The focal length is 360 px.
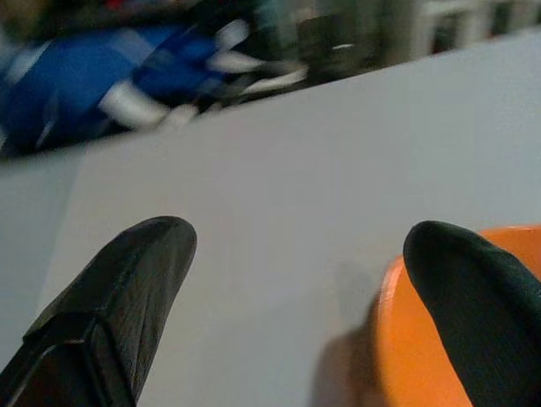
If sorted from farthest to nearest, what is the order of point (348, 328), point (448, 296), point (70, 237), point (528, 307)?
point (70, 237) → point (348, 328) → point (448, 296) → point (528, 307)

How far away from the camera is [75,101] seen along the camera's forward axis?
22.17 inches

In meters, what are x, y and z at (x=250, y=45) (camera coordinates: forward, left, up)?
(0.811, 0.045, 0.356)

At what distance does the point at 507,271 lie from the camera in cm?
7.0

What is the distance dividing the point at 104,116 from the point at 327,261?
48.0 centimetres

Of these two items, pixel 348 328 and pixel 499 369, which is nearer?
pixel 499 369

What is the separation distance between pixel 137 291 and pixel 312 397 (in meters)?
0.173

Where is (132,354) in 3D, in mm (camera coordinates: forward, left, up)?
(68, 26, -29)

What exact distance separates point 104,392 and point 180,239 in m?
0.042

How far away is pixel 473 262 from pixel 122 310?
7.0 cm

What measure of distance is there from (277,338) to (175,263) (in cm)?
16.3

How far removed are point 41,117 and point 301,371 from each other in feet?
1.931

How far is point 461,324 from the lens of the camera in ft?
0.258

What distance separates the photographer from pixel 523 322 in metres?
0.060

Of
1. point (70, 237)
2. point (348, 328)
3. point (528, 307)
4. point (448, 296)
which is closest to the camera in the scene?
point (528, 307)

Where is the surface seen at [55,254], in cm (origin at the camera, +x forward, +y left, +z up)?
(34.2, 20.5, -4.9)

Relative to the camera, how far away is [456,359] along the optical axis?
0.262ft

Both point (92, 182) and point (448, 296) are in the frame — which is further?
point (92, 182)

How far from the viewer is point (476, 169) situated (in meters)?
0.346

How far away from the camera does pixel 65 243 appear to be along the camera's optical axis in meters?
0.353

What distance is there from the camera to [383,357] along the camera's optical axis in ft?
0.501

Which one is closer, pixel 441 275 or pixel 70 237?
pixel 441 275

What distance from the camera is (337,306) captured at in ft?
0.814
